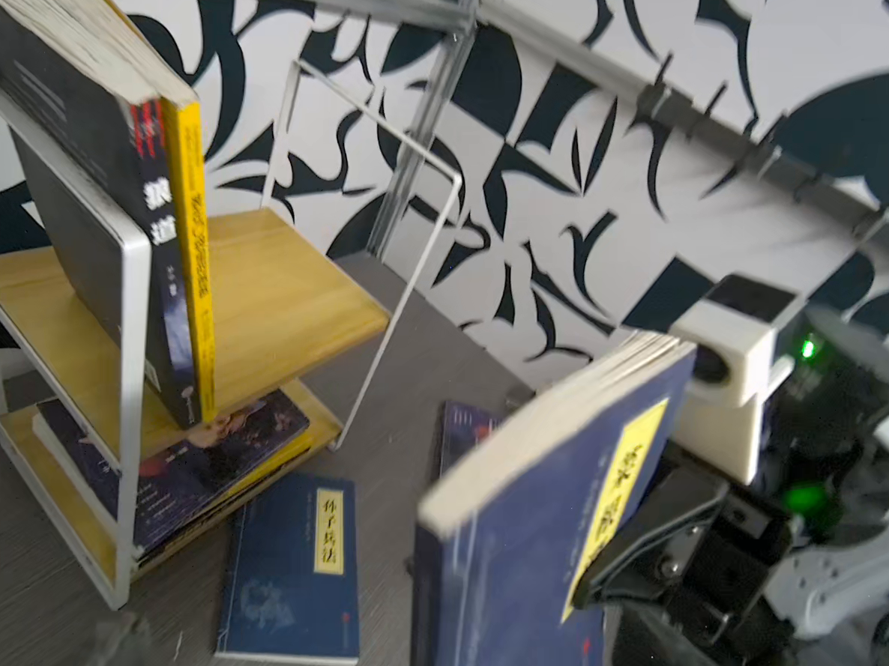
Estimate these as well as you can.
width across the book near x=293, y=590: 0.13 meters.
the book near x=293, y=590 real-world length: 0.18 meters.
